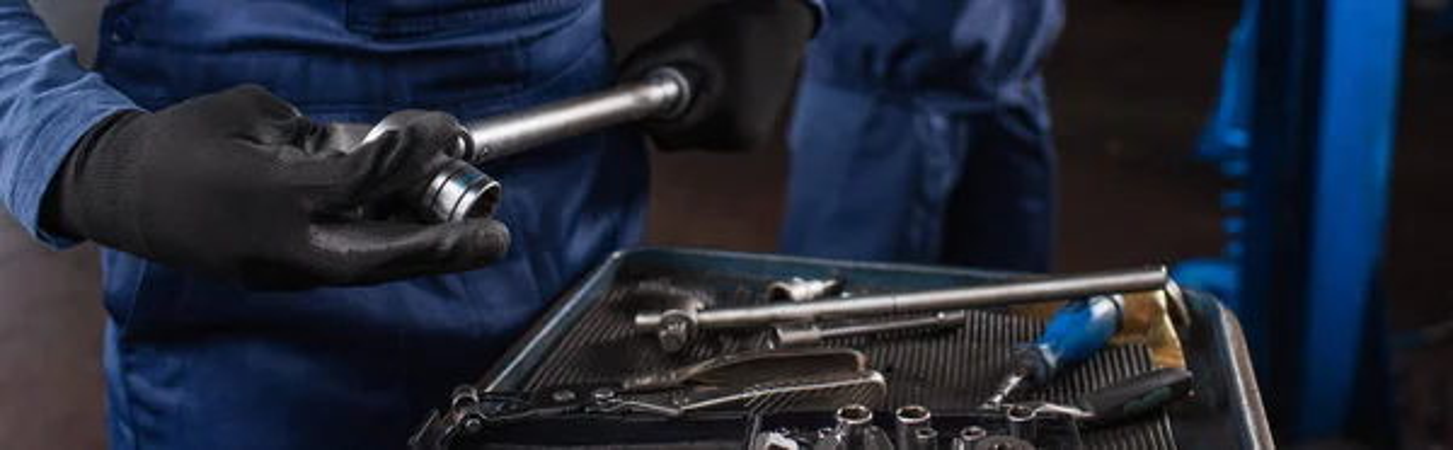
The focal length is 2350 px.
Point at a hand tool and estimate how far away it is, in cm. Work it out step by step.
Location: (897, 306)
Endpoints: (635, 325), (1163, 277)
Size in pixels = sqrt((1163 - 635)^2 + (325 - 277)^2) = 530 px
True size: about 28.3 cm
Depth = focal length * true size / size in pixels = 2350 * 28.3 / 530 = 125.5 cm
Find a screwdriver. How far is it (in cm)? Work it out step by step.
Location: (1064, 344)
Endpoints: (981, 407), (1122, 298)
Size in pixels = sqrt((1122 - 981)^2 + (407 - 298)^2) = 178 px
True size: about 9.1 cm
Depth = focal length * true size / size in pixels = 2350 * 9.1 / 178 = 120.1 cm
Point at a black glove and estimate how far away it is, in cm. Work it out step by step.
Location: (262, 194)
Endpoints: (59, 175), (500, 223)
Size in pixels = sqrt((500 - 59)^2 + (223 - 175)^2) = 444 px
True size: about 20.4 cm
Depth = focal length * true size / size in pixels = 2350 * 20.4 / 444 = 108.0 cm
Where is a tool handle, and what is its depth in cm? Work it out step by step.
Location: (577, 114)
Endpoints: (458, 156), (688, 85)
Size in pixels = sqrt((688 - 458)^2 + (156 - 85)^2) = 241 px
True size: about 13.2 cm
Depth = focal length * true size / size in pixels = 2350 * 13.2 / 241 = 128.7 cm
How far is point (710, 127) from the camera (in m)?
1.455
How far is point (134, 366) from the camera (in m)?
1.270
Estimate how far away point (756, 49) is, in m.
1.466
